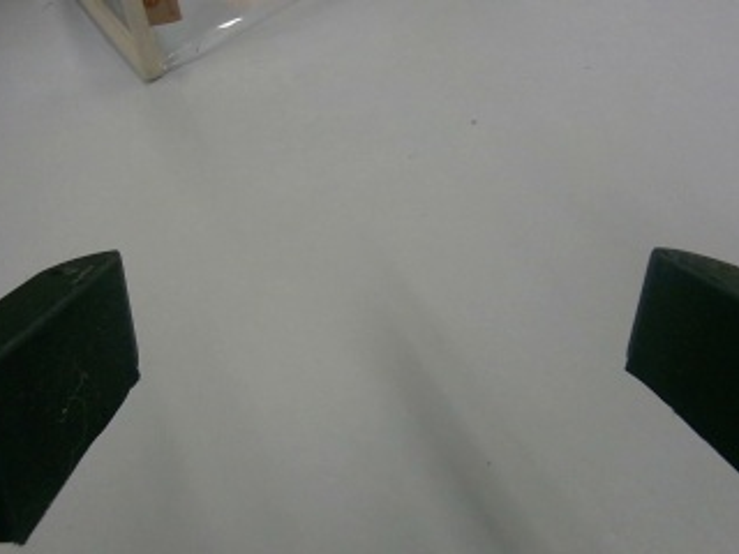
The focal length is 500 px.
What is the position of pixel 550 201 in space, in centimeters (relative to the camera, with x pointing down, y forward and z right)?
(-3.2, 21.8, 7.7)

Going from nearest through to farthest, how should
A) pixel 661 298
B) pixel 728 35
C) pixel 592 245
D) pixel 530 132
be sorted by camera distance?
pixel 661 298 < pixel 592 245 < pixel 530 132 < pixel 728 35

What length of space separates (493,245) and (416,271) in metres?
0.034

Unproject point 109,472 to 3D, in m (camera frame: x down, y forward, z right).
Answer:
(0.070, 0.174, -0.093)

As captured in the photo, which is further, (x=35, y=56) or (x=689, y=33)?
(x=35, y=56)

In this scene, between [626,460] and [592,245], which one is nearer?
[626,460]

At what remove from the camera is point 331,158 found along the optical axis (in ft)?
0.786

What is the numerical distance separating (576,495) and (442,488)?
42mm

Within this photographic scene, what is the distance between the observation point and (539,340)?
7.43 inches

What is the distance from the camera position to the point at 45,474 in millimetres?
63

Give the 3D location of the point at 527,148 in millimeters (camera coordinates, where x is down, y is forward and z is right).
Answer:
(-59, 234, 72)

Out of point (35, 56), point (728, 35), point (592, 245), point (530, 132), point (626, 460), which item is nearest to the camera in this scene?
point (626, 460)

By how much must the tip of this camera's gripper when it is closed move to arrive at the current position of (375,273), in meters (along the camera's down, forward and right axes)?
(-0.008, 0.094, -0.001)

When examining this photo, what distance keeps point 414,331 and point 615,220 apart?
0.097 meters

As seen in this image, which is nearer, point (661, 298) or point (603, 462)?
point (661, 298)

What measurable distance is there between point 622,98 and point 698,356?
0.206 meters

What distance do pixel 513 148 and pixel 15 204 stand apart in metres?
0.244

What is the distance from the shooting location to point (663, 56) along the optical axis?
0.257 meters

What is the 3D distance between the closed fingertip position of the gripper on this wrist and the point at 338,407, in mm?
81

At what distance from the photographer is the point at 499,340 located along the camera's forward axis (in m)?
0.190

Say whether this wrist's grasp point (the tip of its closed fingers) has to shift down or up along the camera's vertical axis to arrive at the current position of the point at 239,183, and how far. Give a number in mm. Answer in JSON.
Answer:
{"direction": "up", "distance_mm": 51}

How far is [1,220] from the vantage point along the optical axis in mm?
235

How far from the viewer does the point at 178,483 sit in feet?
0.563

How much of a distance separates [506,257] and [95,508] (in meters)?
0.179

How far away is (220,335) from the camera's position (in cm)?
19.8

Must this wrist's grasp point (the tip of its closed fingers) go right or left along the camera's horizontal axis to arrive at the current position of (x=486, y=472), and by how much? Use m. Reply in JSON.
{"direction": "right", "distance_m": 0.035}

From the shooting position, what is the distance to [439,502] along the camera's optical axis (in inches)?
6.47
